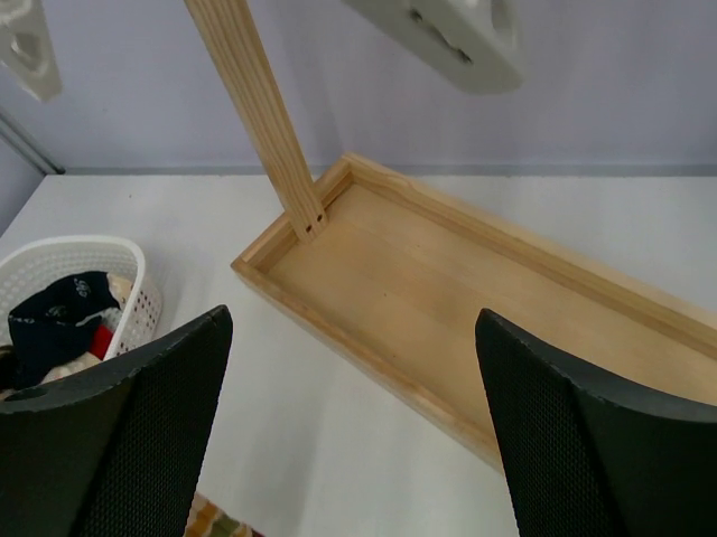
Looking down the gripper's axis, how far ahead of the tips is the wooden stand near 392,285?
Approx. 253 millimeters
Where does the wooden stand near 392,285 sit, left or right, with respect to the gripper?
Right
